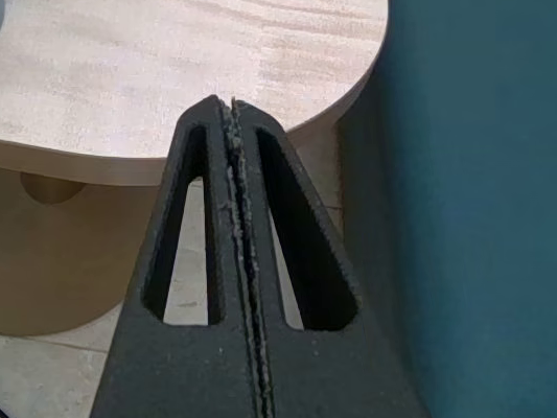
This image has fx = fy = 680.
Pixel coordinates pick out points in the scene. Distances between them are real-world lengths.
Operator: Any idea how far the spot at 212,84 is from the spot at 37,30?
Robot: about 93 mm
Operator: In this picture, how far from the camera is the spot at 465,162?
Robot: about 739 mm
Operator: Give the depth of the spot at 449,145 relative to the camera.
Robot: about 749 mm
